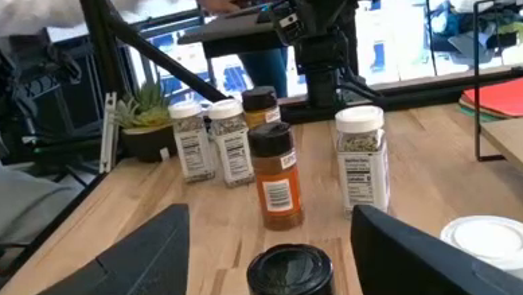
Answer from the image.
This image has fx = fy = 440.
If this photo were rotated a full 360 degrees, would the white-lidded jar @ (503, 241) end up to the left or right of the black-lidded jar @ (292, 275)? Right
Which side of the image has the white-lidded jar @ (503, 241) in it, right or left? Right
